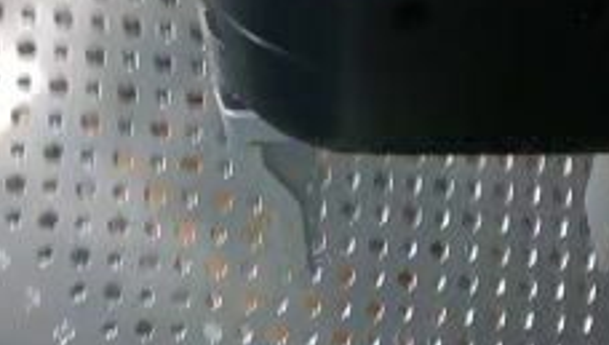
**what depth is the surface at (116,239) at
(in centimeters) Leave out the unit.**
36.0

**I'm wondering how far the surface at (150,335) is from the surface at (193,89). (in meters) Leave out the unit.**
0.109

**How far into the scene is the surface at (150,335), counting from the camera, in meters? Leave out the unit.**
0.356

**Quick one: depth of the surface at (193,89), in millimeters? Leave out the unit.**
368

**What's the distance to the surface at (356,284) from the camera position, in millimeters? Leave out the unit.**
361

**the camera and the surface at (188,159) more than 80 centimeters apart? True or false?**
false

